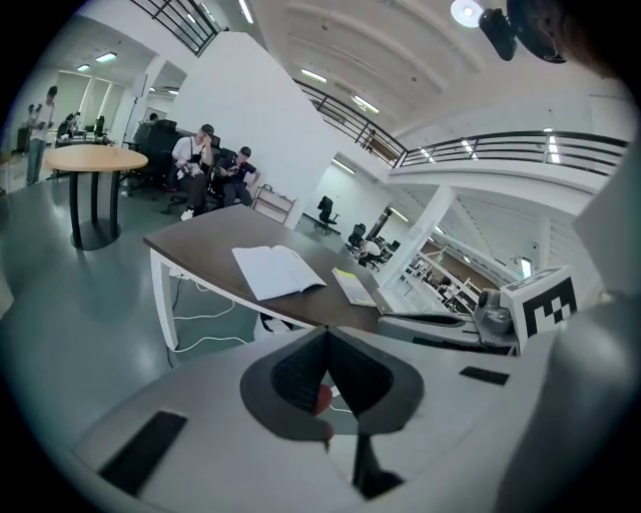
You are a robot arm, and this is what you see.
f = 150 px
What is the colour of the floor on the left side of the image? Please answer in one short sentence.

The floor is a greyish green.

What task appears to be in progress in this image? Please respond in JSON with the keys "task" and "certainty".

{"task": "A gripper is positioned near a table that holds an open book, but the exact task is unclear", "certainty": "low"}

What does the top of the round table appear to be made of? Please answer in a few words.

Wood or wood-effect laminate.

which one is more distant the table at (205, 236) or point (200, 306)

point (200, 306)

